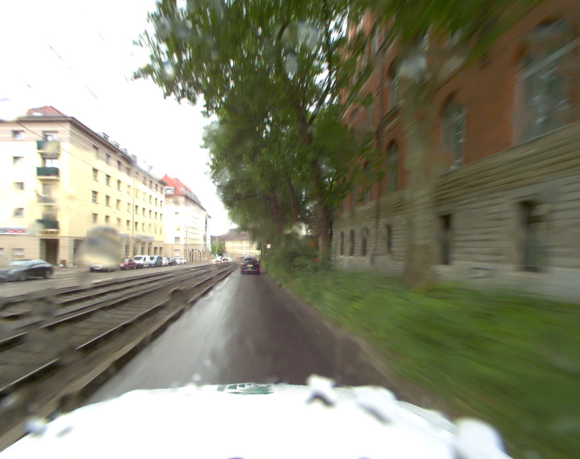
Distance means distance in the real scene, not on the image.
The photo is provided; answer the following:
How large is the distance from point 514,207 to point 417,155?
5.41 meters

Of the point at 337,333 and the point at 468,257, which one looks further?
the point at 468,257

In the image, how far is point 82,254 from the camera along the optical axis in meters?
36.8

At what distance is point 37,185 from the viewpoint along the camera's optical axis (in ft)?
109

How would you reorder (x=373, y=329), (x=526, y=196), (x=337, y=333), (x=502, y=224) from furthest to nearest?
(x=502, y=224), (x=526, y=196), (x=337, y=333), (x=373, y=329)

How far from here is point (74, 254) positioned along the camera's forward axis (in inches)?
1437

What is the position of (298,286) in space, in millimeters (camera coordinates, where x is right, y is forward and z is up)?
(205, 13423, -2247)

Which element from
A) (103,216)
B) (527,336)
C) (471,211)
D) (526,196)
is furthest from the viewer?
(103,216)

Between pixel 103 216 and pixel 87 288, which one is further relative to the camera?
pixel 103 216

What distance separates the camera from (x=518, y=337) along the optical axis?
3752 mm

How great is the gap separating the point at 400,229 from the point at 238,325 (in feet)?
39.7

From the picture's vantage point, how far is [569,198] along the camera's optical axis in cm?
867

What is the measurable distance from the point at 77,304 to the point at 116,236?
39614 millimetres

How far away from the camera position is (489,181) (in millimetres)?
11347

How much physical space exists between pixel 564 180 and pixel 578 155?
0.55 m

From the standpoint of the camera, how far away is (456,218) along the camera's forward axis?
42.4 feet

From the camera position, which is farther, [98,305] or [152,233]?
[152,233]

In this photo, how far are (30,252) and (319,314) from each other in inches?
1482

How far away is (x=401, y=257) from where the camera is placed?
17.2 meters

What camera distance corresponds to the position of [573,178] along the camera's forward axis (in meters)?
8.64

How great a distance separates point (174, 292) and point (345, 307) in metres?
10.5

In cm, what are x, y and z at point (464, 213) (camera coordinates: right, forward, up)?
(567, 1251, 47)

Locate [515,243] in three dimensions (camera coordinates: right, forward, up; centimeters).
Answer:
(602, 1039, -43)
